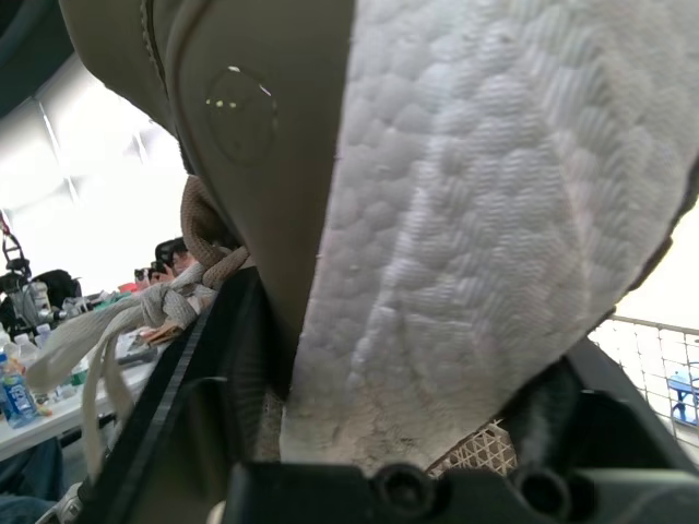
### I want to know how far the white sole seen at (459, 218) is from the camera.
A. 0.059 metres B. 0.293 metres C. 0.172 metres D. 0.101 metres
A

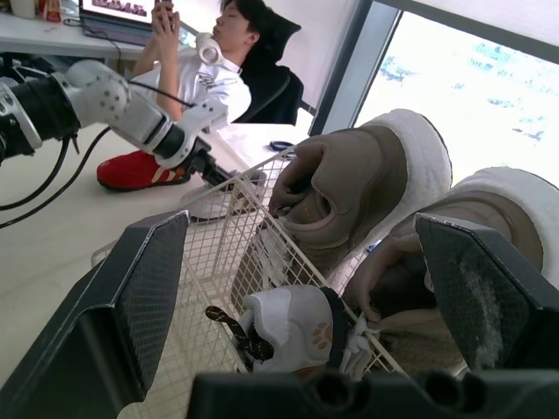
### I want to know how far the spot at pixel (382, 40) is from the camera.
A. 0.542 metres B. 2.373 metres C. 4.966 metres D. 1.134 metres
D

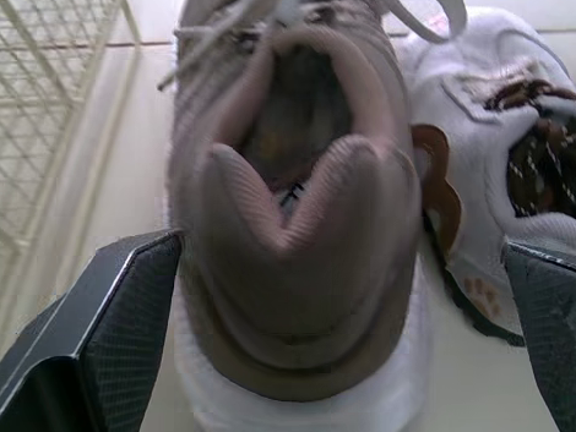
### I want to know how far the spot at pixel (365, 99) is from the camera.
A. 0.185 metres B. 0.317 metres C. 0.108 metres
C

